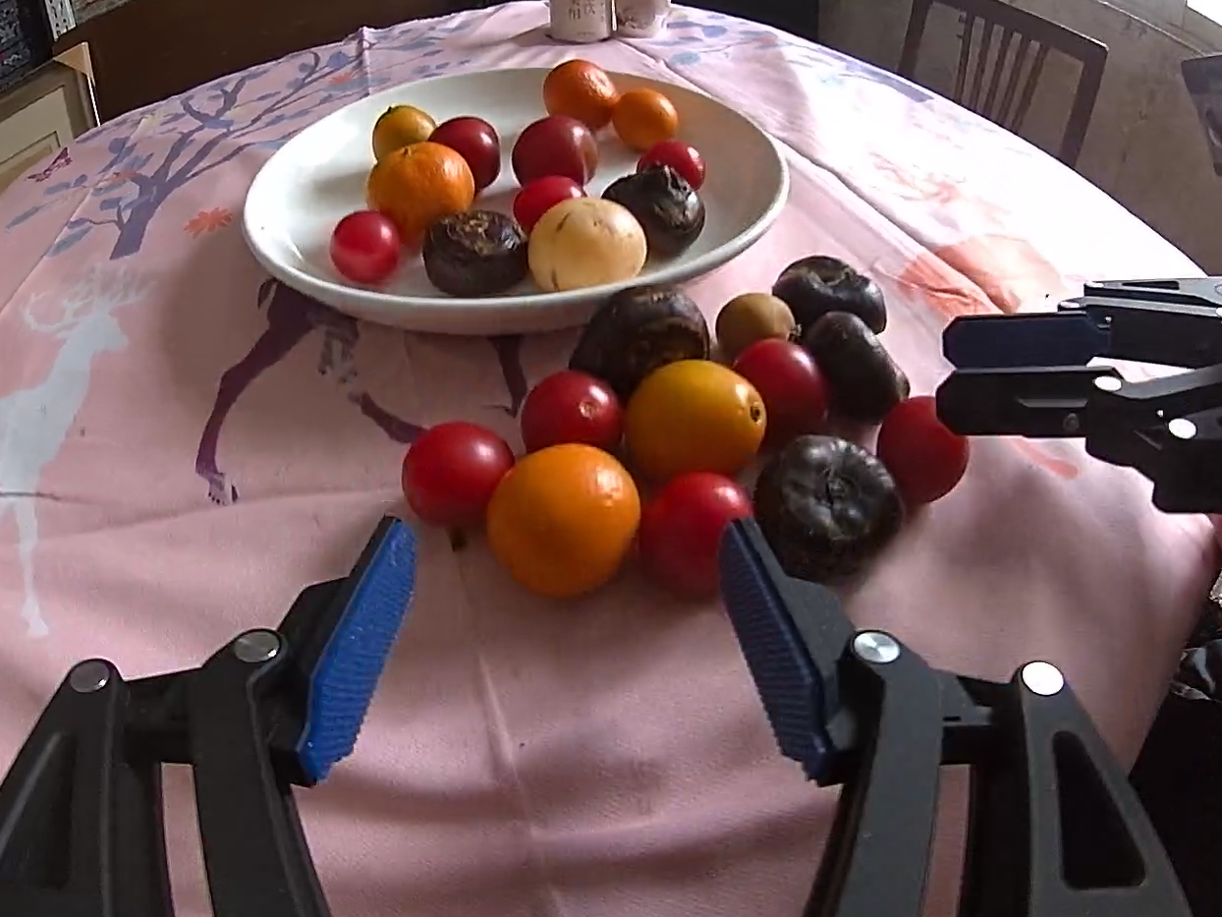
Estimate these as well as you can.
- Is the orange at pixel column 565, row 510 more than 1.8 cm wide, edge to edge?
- yes
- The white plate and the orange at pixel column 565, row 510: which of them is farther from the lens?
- The white plate is further.
